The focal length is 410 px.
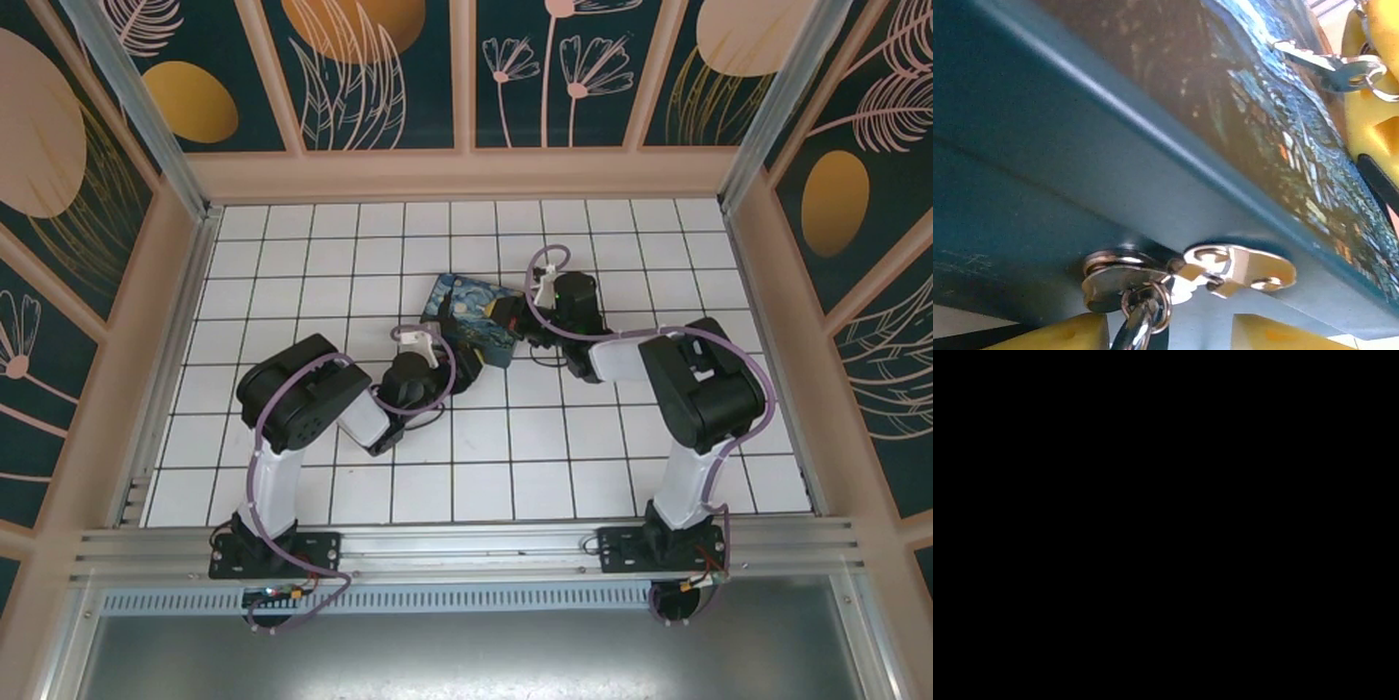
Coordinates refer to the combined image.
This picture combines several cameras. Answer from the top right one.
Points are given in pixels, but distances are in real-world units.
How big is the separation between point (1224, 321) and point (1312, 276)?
44mm

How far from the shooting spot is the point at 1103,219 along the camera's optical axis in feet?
0.199

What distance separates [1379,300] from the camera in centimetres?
8.3

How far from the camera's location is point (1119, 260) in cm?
6.9

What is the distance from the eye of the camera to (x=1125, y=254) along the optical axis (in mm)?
69

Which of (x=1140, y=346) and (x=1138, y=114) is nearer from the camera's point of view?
(x=1138, y=114)

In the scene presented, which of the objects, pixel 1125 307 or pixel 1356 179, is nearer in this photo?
pixel 1125 307

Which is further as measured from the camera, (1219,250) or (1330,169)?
(1330,169)

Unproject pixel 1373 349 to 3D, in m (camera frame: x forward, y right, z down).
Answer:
(0.326, 0.166, 0.140)

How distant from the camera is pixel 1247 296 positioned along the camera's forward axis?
91 millimetres

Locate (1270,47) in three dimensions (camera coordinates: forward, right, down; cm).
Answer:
(8.3, 2.1, -2.6)

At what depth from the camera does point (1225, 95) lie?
0.056 meters

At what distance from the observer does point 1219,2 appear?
6.8 cm

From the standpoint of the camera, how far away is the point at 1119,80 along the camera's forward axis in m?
0.039

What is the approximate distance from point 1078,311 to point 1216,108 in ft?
0.205

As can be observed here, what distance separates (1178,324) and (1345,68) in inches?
2.93

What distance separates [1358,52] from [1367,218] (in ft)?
0.132
